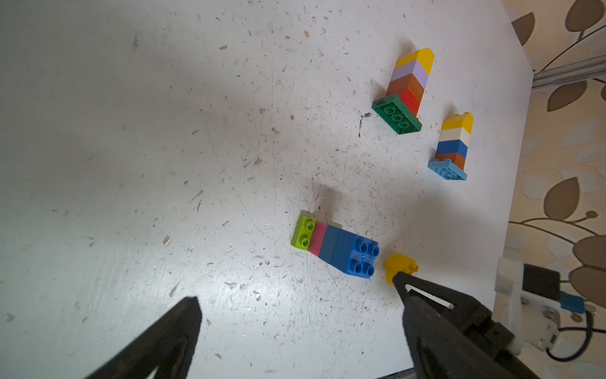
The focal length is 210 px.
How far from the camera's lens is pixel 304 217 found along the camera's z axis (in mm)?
216

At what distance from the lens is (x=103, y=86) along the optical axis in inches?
5.44

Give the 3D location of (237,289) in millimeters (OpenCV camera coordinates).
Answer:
(-59, 85, 194)

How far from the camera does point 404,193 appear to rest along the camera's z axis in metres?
0.32

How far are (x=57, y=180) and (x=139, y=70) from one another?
0.08 meters

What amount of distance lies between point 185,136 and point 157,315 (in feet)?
0.43

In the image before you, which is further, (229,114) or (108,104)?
(229,114)

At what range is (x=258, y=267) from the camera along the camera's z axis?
0.20 metres

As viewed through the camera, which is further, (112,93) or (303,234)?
(303,234)

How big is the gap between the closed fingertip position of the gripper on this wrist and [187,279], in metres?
0.12

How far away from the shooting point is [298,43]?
209 millimetres

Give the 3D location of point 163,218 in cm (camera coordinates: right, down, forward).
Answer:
(-10.5, 2.0, 16.0)

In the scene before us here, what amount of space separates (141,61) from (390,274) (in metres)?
0.34

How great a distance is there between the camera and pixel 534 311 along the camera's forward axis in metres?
0.20

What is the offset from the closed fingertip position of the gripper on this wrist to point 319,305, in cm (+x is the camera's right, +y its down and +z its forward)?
(2.0, 7.5, 15.0)

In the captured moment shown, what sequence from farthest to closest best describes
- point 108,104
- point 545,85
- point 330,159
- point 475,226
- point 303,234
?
point 545,85 → point 475,226 → point 330,159 → point 303,234 → point 108,104

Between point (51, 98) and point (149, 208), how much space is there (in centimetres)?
8.0

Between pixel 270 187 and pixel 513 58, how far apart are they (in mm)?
683

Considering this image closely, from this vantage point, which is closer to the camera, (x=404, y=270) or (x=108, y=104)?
(x=108, y=104)

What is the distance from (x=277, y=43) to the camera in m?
0.20

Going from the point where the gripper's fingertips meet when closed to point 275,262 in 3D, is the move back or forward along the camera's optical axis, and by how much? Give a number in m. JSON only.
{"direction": "forward", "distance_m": 0.117}

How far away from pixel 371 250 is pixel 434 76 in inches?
12.04

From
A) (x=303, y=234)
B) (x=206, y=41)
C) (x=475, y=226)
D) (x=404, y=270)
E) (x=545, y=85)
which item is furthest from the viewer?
(x=545, y=85)

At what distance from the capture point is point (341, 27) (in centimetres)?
23.4

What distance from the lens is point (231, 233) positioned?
0.615 feet

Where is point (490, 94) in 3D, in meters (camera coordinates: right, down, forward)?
(0.403, -0.191, 0.451)

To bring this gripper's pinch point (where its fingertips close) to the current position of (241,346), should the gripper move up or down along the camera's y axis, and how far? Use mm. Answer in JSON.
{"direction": "down", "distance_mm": 88}
